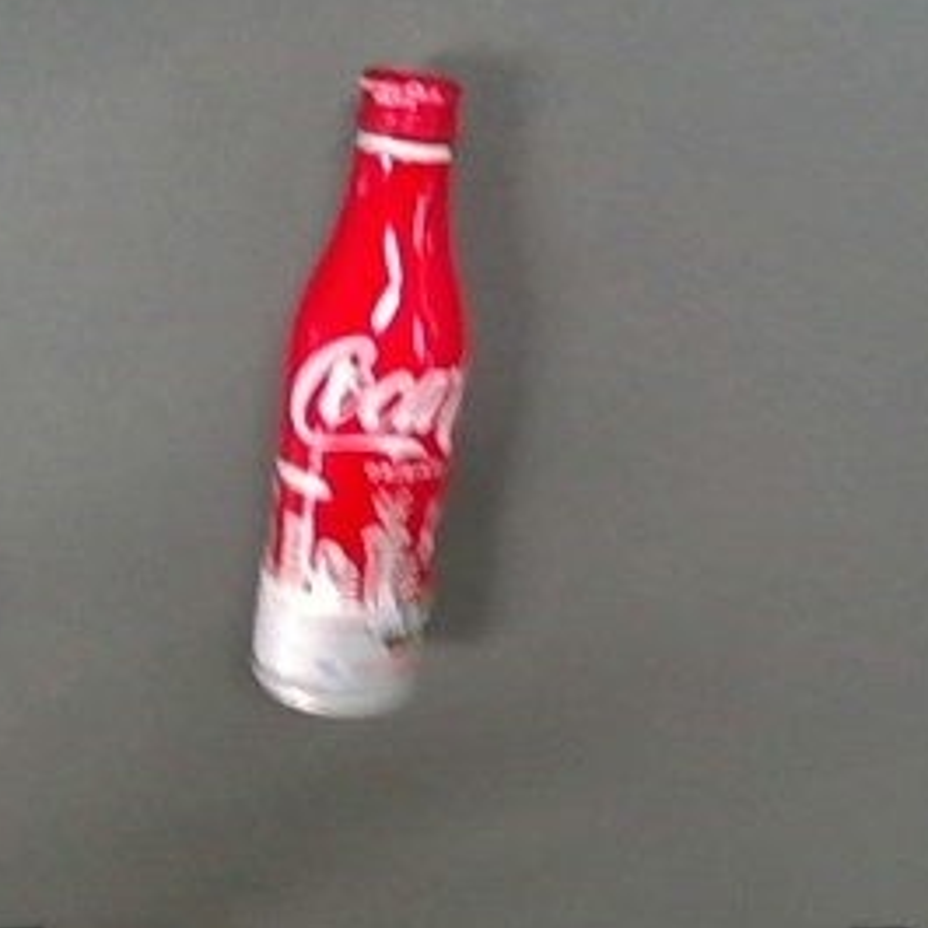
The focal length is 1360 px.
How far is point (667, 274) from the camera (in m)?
0.409
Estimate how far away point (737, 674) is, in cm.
45.2
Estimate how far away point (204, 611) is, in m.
0.445
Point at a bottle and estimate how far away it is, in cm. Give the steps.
Location: (376, 348)
Opposite edges: (335, 716), (408, 72)
Size in pixels = sqrt((408 - 335)**2 + (716 - 72)**2) = 648 px
Actual size ~ 18.7 cm
Distance = focal length * actual size / size in pixels = 1360 * 18.7 / 648 = 39.2 cm
